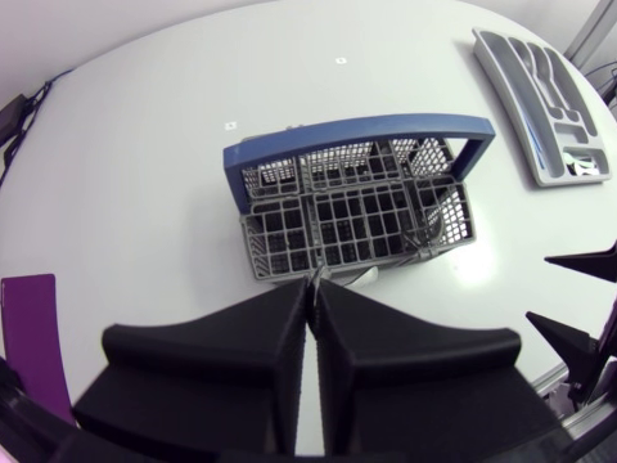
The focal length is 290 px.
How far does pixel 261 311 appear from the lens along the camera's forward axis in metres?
0.072

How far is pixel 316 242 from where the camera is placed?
26.1 centimetres

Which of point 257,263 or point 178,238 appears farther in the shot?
point 178,238

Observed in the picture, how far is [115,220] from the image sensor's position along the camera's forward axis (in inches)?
15.69

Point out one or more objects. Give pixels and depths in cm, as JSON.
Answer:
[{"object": "white table", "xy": [144, 167], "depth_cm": 42.1}, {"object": "cutlery basket", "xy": [356, 212], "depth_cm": 26.8}]

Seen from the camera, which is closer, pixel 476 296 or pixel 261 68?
pixel 476 296

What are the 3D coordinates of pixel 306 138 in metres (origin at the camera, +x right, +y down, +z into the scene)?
(-0.001, -0.058, 0.175)

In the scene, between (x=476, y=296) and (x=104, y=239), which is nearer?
(x=476, y=296)

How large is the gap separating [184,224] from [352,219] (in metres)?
0.255

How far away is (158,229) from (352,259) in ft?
0.969

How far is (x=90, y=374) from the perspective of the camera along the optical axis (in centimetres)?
33.2

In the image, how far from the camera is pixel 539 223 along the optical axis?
1.226ft

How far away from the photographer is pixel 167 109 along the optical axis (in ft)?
1.480

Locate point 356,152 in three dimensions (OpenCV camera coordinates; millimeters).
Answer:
(48, -78, 278)

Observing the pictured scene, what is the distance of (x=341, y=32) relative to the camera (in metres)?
0.490

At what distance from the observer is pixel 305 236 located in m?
0.257

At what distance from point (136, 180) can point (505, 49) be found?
0.777 m

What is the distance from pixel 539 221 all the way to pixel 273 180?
0.430 m
